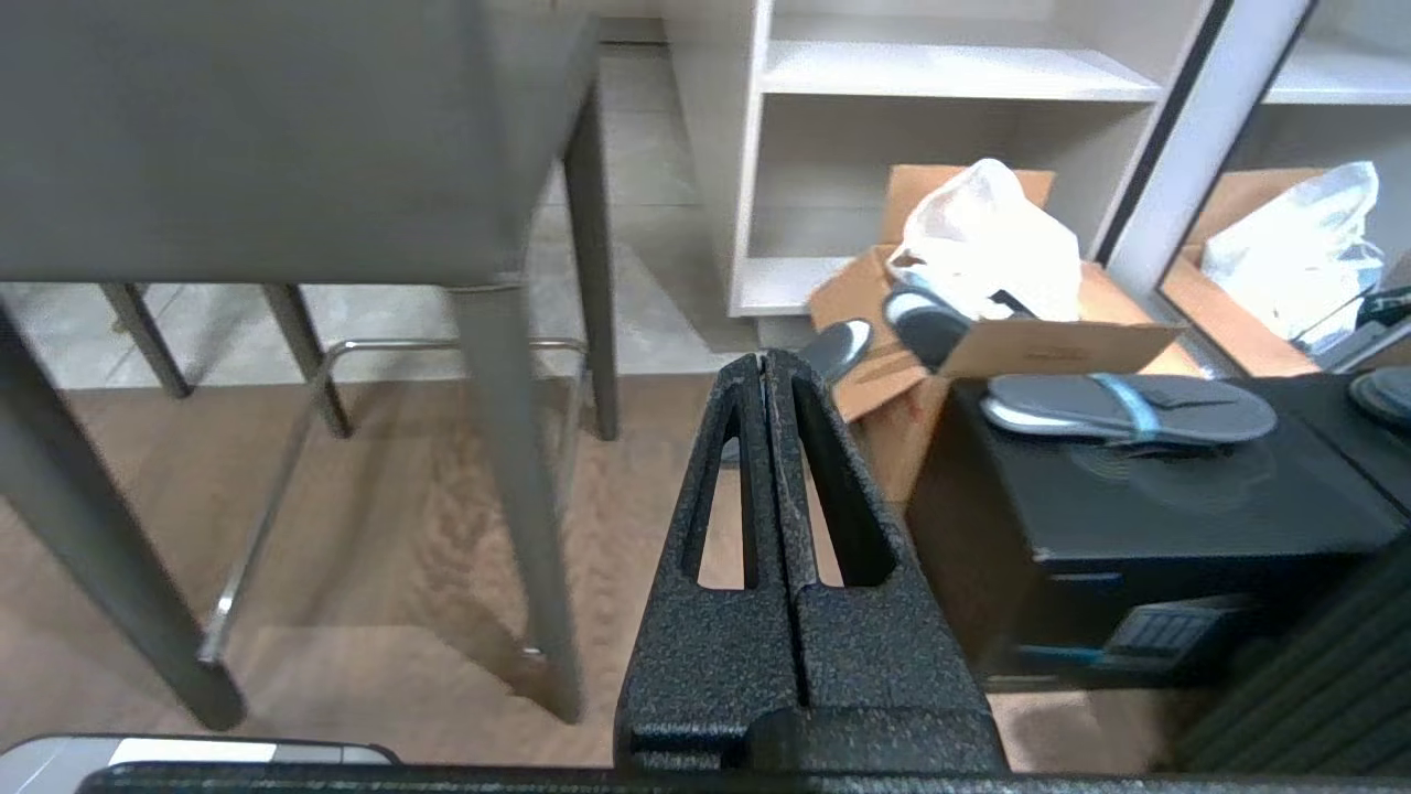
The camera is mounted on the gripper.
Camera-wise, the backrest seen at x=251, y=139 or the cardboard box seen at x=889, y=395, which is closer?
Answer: Closer: the backrest
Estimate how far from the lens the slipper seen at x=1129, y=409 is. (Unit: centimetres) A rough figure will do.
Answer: That's 70 cm.
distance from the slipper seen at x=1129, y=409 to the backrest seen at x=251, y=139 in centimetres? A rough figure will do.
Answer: The distance is about 74 cm.
